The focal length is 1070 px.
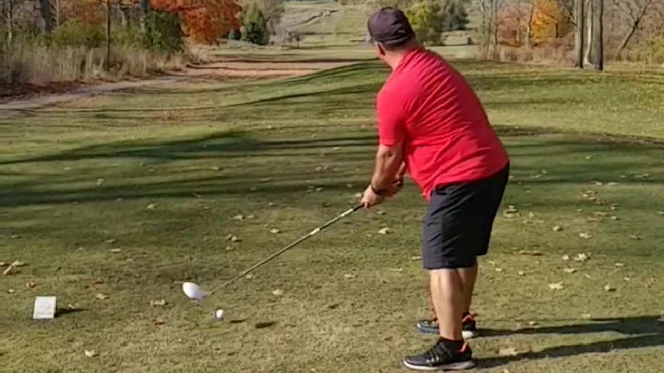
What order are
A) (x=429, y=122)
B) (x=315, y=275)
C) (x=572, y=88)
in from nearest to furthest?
(x=429, y=122)
(x=315, y=275)
(x=572, y=88)

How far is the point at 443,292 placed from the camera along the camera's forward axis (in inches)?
197

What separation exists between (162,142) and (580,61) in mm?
27488

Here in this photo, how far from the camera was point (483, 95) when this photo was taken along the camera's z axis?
97.5 ft

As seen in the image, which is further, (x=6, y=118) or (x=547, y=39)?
(x=547, y=39)

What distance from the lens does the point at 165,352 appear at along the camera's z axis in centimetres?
548

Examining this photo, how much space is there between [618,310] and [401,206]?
4034mm

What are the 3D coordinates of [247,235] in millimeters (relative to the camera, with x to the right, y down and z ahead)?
(-680, 396, 8641)

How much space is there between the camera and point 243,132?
715 inches

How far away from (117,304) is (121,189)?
16.4 feet

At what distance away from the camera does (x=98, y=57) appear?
39906mm

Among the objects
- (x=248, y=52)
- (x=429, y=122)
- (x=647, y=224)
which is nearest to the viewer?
(x=429, y=122)

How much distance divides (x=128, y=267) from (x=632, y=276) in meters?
3.42

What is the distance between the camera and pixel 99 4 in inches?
1941

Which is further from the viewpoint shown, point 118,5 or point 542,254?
point 118,5

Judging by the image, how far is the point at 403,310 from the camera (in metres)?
6.22

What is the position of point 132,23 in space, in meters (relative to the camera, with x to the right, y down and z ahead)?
(-9.04, -7.37, 48.38)

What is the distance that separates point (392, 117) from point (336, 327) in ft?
5.01

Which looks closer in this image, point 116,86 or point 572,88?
point 572,88

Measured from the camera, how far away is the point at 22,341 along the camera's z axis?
5.70m

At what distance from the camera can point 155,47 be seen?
154 feet

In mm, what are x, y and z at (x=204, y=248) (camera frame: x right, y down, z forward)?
(-968, 469, 8102)

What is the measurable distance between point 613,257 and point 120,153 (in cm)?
886
